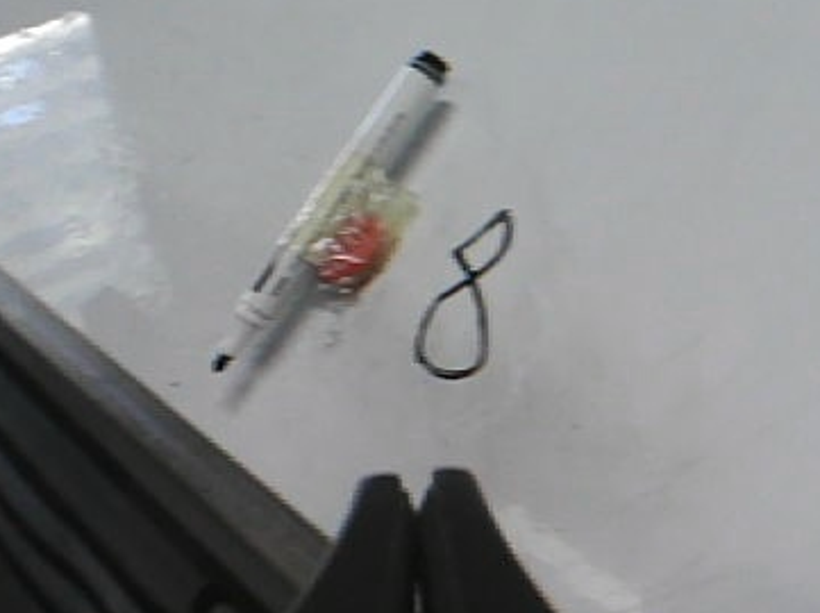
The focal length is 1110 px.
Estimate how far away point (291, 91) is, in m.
0.49
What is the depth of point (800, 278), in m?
0.30
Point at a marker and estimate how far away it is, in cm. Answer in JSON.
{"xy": [396, 116], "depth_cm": 41.6}
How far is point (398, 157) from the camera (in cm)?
42.7
